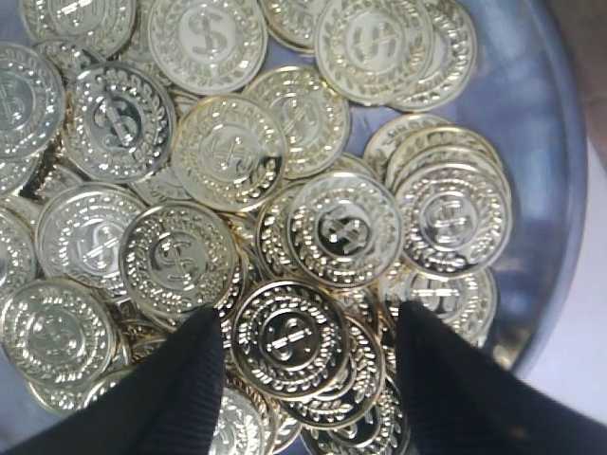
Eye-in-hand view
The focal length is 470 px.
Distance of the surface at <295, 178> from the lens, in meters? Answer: Around 0.130 meters.
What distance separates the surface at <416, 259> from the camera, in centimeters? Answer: Around 13.1 centimeters.
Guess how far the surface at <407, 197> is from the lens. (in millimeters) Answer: Around 128 millimeters.
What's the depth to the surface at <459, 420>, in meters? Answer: Around 0.078 meters.
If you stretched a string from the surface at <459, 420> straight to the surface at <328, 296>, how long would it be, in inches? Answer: Around 2.2 inches.
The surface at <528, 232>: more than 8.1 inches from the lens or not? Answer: No.
